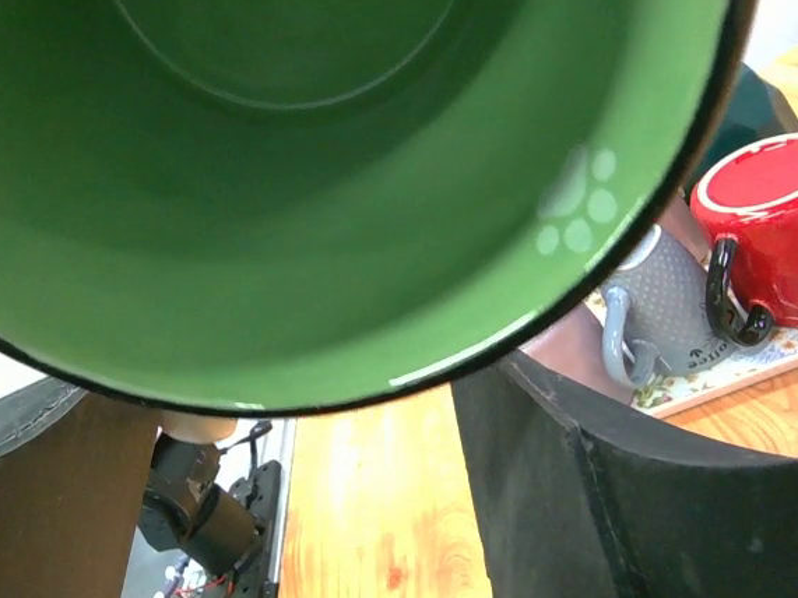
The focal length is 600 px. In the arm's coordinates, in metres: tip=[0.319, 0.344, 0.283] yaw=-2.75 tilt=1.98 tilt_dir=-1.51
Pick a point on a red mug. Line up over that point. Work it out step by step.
Red mug: pixel (793, 210)
Spot straight below the gripper: below the image
Error right in the image ~ 0.197 m
Error up in the image ~ 0.175 m
Image right, in the arm's axes = (cos(yaw), sin(yaw)) = (cos(-2.75), sin(-2.75)) = (-0.924, -0.382)
Image up, in the arm's axes = (-sin(yaw), cos(yaw)) = (0.382, -0.924)
Move = error right * image right + error up * image up = 0.197 * (-0.924, -0.382) + 0.175 * (0.382, -0.924) = (-0.115, -0.237) m
Goal = tip + move = (0.319, 0.344) + (-0.115, -0.237) = (0.204, 0.107) m
Distance to move = sqrt((-0.115)**2 + (-0.237)**2) = 0.263 m
Lined up before the move (within 0.02 m)? 0.263 >= 0.02, so no
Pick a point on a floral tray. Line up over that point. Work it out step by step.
Floral tray: pixel (797, 347)
Spot straight below the gripper: below the image
Error right in the image ~ 0.167 m
Error up in the image ~ 0.174 m
Image right, in the arm's axes = (cos(yaw), sin(yaw)) = (cos(-2.75), sin(-2.75)) = (-0.924, -0.382)
Image up, in the arm's axes = (-sin(yaw), cos(yaw)) = (0.382, -0.924)
Move = error right * image right + error up * image up = 0.167 * (-0.924, -0.382) + 0.174 * (0.382, -0.924) = (-0.088, -0.225) m
Goal = tip + move = (0.319, 0.344) + (-0.088, -0.225) = (0.231, 0.119) m
Distance to move = sqrt((-0.088)**2 + (-0.225)**2) = 0.242 m
Lined up before the move (within 0.02 m)? 0.242 >= 0.02, so no
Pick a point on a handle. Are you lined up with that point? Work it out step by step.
Handle: pixel (746, 331)
Spot straight below the gripper: below the image
Error right in the image ~ 0.151 m
Error up in the image ~ 0.185 m
Image right, in the arm's axes = (cos(yaw), sin(yaw)) = (cos(-2.75), sin(-2.75)) = (-0.924, -0.382)
Image up, in the arm's axes = (-sin(yaw), cos(yaw)) = (0.382, -0.924)
Move = error right * image right + error up * image up = 0.151 * (-0.924, -0.382) + 0.185 * (0.382, -0.924) = (-0.069, -0.229) m
Goal = tip + move = (0.319, 0.344) + (-0.069, -0.229) = (0.250, 0.115) m
Distance to move = sqrt((-0.069)**2 + (-0.229)**2) = 0.239 m
Lined up (within 0.02 m)? 0.239 >= 0.02, so no
